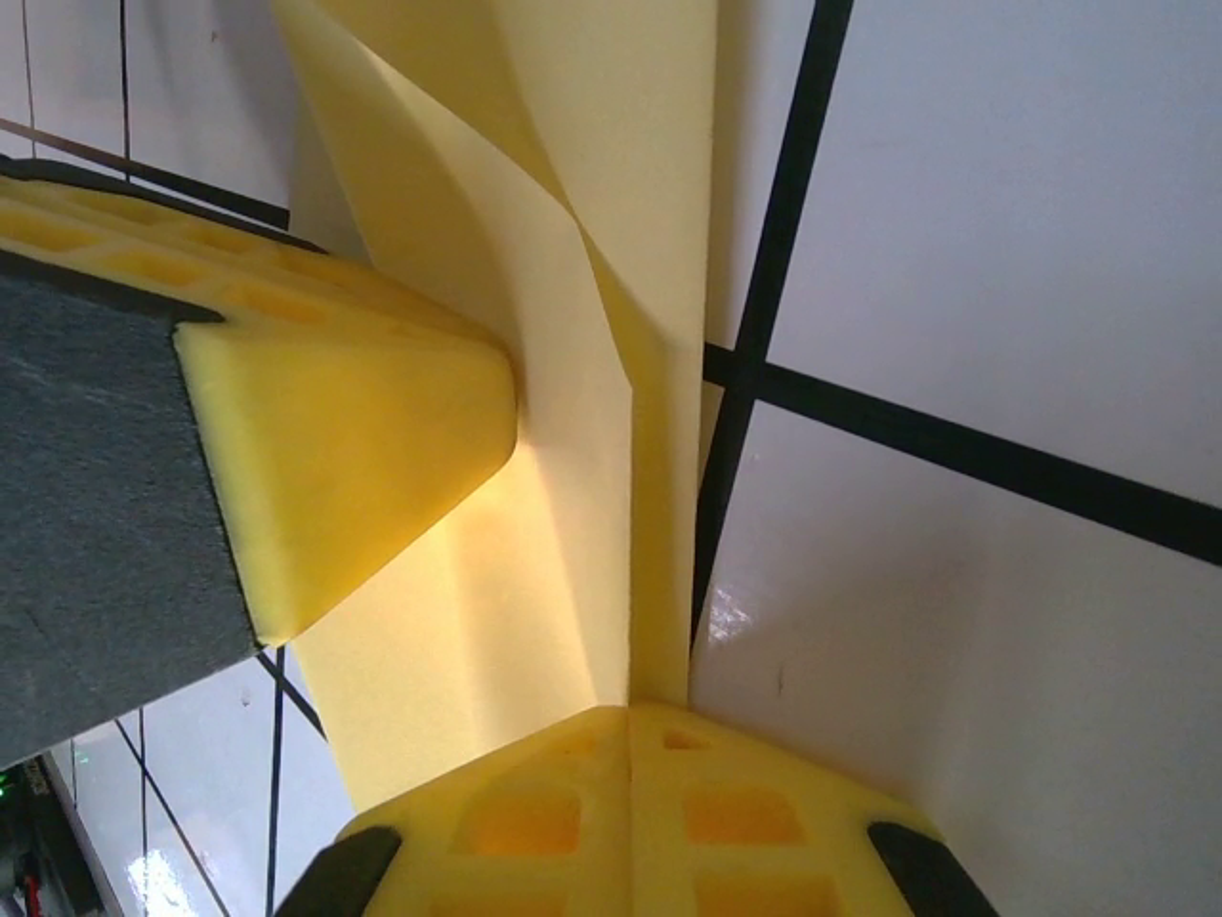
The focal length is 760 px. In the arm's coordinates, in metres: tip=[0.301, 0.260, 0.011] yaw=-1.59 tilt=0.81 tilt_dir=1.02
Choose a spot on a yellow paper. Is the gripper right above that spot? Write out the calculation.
Yellow paper: pixel (516, 144)
Spot straight below the gripper: (640, 738)
Error right in the picture ~ -0.011 m
Error up in the picture ~ 0.074 m
Picture right, in the arm's axes = (cos(yaw), sin(yaw)) = (cos(-1.59), sin(-1.59)) = (-0.019, -1.000)
Picture up, in the arm's axes = (-sin(yaw), cos(yaw)) = (1.000, -0.019)
Move = error right * picture right + error up * picture up = -0.011 * (-0.019, -1.000) + 0.074 * (1.000, -0.019) = (0.074, 0.010) m
New position = tip + move = (0.301, 0.260) + (0.074, 0.010) = (0.375, 0.270) m
Distance to move = sqrt(0.074**2 + 0.010**2) = 0.075 m
Lined up (within 0.02 m)? 0.075 >= 0.02, so no
